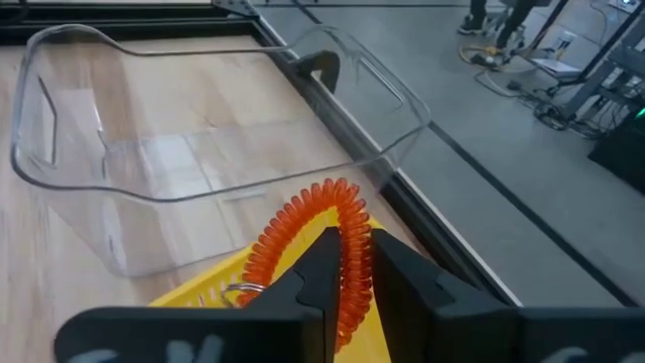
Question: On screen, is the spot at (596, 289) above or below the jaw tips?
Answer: Below

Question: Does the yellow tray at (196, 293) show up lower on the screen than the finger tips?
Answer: Yes

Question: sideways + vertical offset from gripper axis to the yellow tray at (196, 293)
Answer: 79 millimeters left; 62 millimeters down

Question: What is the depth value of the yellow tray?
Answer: About 176 millimeters

